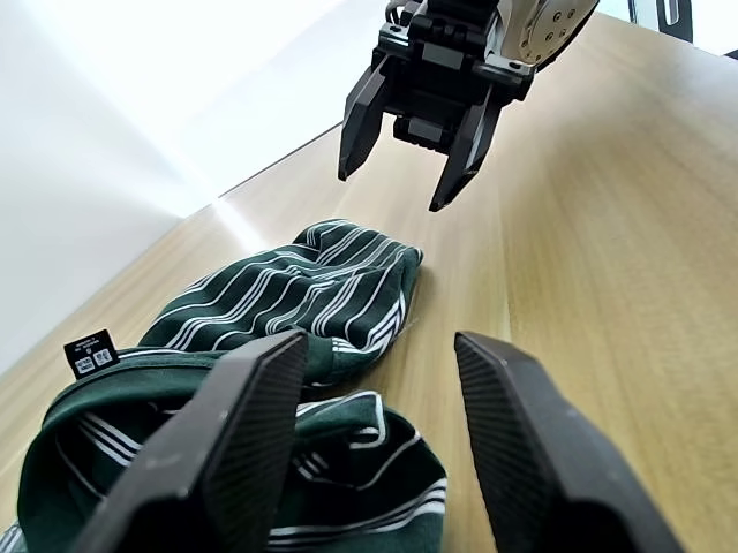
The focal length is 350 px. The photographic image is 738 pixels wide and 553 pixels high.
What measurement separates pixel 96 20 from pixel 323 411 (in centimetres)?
93.1

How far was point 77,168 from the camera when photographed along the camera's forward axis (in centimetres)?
67.9

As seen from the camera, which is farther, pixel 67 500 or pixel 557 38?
pixel 557 38

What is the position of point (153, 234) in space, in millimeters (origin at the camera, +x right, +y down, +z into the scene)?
(-493, -145, 787)

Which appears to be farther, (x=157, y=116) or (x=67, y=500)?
(x=157, y=116)

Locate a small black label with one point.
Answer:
(90,354)

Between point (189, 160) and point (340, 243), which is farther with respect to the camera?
point (189, 160)

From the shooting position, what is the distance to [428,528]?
0.10 m

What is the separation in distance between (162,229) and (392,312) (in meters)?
0.80

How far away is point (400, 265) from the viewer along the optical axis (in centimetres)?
21.1

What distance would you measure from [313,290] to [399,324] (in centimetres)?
7.0

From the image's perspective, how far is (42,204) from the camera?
2.053ft

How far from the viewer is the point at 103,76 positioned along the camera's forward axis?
0.72 m

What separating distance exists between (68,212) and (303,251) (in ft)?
2.15

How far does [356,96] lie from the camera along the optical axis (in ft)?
0.62

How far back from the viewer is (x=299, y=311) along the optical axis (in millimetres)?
223

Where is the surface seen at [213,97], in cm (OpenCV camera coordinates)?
(-34.8, -44.1, 76.4)

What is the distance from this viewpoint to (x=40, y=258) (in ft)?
2.02
